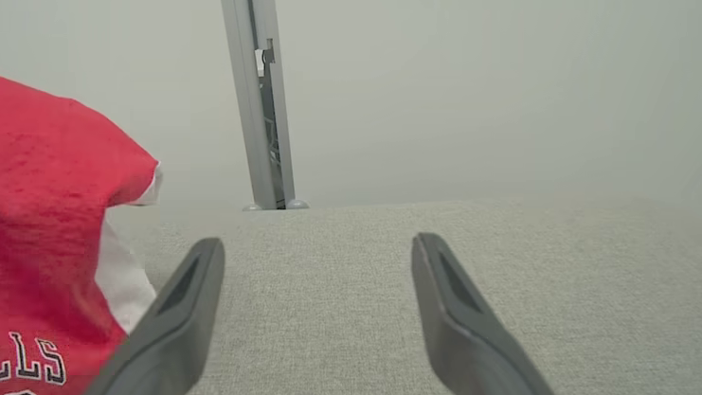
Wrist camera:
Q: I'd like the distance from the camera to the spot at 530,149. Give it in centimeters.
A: Its depth is about 74.5 centimeters.
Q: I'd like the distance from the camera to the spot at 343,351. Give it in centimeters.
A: Its depth is about 27.1 centimeters.
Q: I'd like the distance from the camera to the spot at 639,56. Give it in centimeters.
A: Its depth is about 68.9 centimeters.
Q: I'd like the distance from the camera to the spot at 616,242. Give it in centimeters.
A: Its depth is about 38.7 centimeters.
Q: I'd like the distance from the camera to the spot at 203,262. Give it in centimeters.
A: Its depth is about 9.3 centimeters.
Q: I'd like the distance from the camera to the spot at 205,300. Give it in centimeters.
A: Its depth is about 8.7 centimeters.
